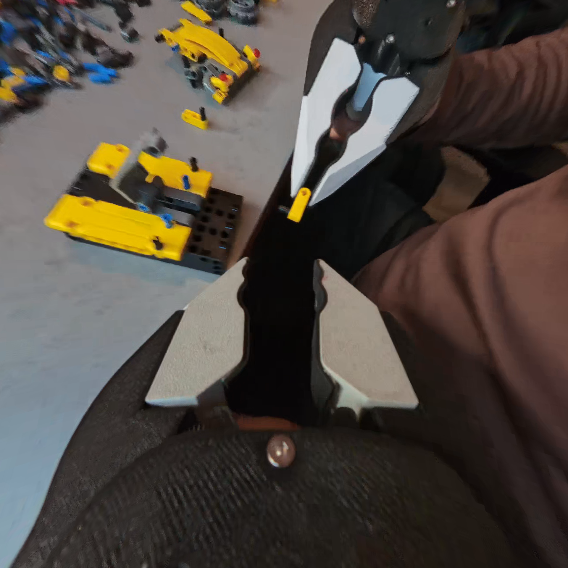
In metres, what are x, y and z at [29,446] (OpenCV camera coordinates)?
(-0.129, 0.082, 0.121)

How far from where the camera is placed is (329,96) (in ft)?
0.513

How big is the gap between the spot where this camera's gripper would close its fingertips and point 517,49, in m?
0.328

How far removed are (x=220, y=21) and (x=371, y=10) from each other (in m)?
0.248

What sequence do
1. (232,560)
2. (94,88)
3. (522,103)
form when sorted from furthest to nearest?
(522,103) > (94,88) > (232,560)

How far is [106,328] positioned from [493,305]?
23.9 centimetres

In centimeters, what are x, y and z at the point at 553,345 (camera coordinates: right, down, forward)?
(13.5, 3.1, 11.9)

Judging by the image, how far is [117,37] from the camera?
248 millimetres

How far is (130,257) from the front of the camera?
16.8cm

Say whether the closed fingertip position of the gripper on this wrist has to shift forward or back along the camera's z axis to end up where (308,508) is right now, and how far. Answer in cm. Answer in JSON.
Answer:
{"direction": "back", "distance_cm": 11.0}

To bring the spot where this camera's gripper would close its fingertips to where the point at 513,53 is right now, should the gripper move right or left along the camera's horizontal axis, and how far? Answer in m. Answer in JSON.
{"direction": "right", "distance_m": 0.226}

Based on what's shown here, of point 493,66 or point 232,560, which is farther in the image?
point 493,66

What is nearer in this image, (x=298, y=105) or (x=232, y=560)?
(x=232, y=560)

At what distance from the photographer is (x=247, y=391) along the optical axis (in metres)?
0.233

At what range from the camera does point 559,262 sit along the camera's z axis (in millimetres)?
134

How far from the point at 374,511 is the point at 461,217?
248 millimetres

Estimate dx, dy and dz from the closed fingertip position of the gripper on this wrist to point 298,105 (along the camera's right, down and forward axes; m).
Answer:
(0.017, -0.185, 0.115)

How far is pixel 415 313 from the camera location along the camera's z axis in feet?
0.614

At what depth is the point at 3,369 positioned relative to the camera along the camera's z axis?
130 millimetres

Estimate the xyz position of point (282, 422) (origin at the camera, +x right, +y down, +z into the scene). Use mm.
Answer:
(-1, 57, 98)

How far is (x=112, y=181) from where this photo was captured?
127mm

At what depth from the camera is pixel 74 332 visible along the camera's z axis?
14.4 cm

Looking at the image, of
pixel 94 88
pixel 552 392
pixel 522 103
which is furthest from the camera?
pixel 522 103

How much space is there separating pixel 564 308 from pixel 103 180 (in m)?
0.278

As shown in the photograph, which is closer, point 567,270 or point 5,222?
point 567,270

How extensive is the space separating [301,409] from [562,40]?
0.439 m

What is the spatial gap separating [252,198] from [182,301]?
0.347ft
